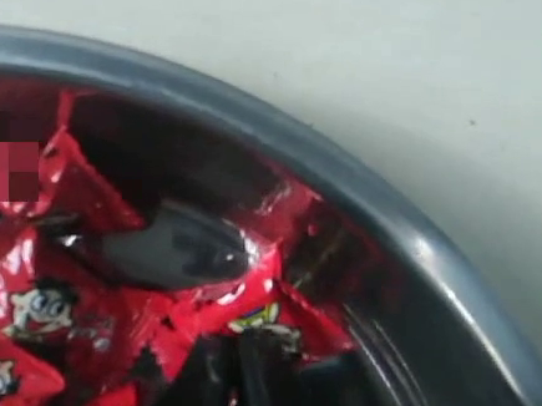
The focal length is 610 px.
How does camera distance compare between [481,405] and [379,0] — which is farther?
[379,0]

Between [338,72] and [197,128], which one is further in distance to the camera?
[338,72]

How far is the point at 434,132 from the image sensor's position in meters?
0.144

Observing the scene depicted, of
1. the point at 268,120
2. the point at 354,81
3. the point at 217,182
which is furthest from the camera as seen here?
the point at 354,81

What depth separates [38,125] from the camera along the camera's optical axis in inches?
4.70

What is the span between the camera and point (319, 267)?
123 mm

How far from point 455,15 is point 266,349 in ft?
0.296

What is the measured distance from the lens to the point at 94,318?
0.121 metres

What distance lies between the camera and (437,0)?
14.6 cm

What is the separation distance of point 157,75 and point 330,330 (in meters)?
0.056

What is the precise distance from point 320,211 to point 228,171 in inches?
0.79

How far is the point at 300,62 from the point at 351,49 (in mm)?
12

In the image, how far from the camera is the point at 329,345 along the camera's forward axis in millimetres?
117

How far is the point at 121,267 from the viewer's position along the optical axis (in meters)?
0.133

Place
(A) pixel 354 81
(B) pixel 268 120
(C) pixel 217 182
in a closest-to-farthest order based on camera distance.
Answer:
(B) pixel 268 120, (C) pixel 217 182, (A) pixel 354 81

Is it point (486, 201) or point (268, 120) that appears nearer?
point (268, 120)

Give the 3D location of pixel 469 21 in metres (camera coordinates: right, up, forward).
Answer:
(0.046, 0.042, 0.146)

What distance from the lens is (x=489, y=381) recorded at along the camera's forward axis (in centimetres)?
10.8

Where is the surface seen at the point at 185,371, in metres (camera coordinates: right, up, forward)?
(-0.014, -0.027, 0.097)

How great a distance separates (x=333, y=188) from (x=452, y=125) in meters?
0.053

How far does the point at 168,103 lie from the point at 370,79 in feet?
0.194

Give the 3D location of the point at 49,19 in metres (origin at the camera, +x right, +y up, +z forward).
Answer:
(-0.053, 0.044, 0.145)

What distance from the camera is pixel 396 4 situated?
14.6 cm
